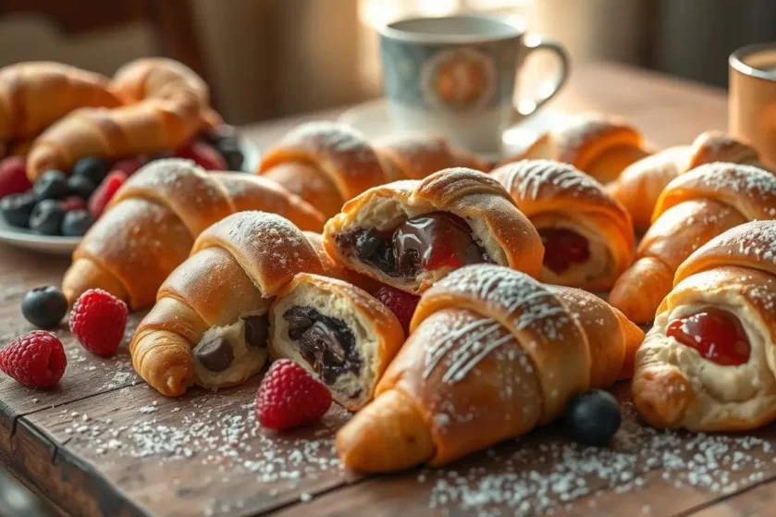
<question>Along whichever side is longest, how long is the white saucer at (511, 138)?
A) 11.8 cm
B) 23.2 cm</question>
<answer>A)</answer>
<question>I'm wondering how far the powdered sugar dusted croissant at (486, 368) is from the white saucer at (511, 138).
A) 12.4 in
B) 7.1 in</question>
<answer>A)</answer>
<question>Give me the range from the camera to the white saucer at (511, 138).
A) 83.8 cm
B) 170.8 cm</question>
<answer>A)</answer>
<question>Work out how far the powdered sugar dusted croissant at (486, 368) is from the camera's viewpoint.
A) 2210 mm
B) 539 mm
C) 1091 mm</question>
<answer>B)</answer>
